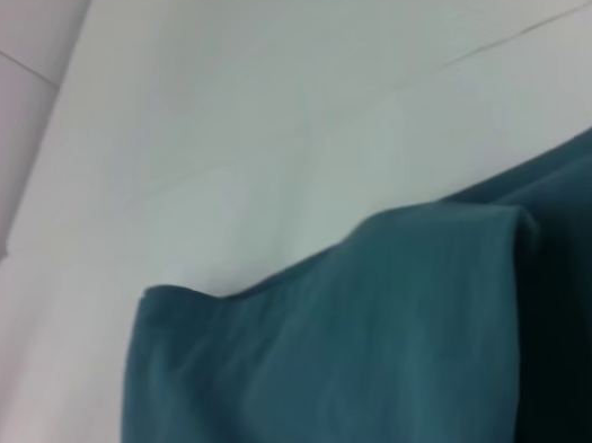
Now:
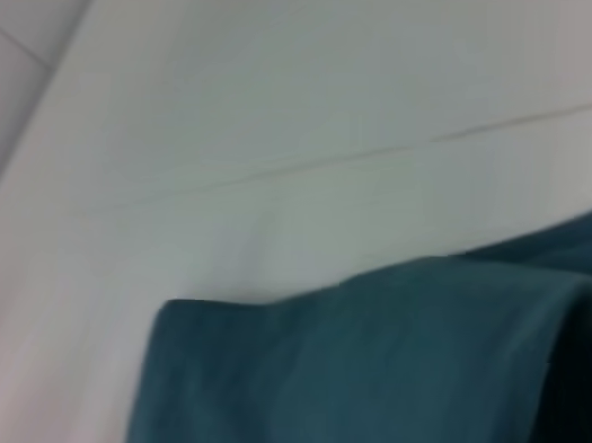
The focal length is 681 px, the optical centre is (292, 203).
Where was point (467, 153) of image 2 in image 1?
[481, 69]
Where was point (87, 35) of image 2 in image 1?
[88, 47]
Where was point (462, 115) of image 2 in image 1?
[471, 32]
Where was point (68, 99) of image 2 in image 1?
[76, 111]
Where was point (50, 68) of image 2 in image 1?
[57, 86]
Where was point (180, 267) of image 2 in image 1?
[200, 248]
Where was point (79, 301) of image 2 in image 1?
[105, 301]
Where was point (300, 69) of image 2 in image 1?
[297, 28]
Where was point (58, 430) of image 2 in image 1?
[97, 432]
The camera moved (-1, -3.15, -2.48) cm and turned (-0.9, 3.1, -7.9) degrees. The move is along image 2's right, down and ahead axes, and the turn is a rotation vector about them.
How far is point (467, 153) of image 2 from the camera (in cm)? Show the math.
Match in image 1: (481, 69)
Lens distortion: small
With the camera's turn undone = (481, 69) rotated by (0.9, -3.1, 7.9) degrees = (460, 84)
Disparity in y = 84 − 153 = -69 px
Pixels from centre = 84 − 203 = -119 px
Depth = (focal length × move down − pixels from centre × move ahead) ÷ disparity = (681 × (-3.15) − (-119) × (-2.48)) ÷ (-69) = (-2145.15 − 295.12) ÷ (-69) = -2440.27 ÷ (-69) = 35.4 cm
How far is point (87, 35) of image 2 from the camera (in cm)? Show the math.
Match in image 1: (88, 47)
Lens distortion: small
With the camera's turn undone = (88, 47) rotated by (0.9, -3.1, 7.9) degrees = (71, 3)
Disparity in y = 3 − 35 = -32 px
Pixels from centre = 3 − 203 = -200 px
Depth = (focal length × move down − pixels from centre × move ahead) ÷ disparity = (681 × (-3.15) − (-200) × (-2.48)) ÷ (-32) = (-2145.15 − 496) ÷ (-32) = -2641.15 ÷ (-32) = 82.5 cm
